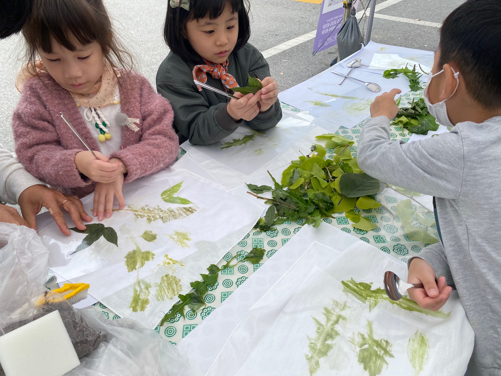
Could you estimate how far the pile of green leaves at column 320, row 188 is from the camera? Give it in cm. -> about 110.9 centimeters
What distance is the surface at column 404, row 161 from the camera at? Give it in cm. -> about 92.7 centimeters
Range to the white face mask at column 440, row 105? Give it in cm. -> about 98.1 centimeters
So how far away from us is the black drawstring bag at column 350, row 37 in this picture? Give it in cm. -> about 208.3 centimeters
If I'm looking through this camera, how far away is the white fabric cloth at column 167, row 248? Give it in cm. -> about 98.2 centimeters
